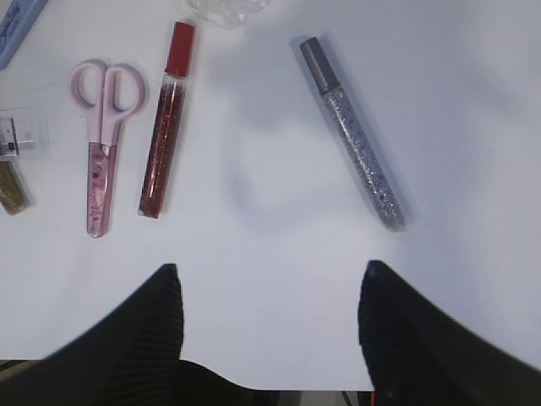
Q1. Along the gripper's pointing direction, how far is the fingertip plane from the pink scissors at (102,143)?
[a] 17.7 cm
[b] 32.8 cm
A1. a

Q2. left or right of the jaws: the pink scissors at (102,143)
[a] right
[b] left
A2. b

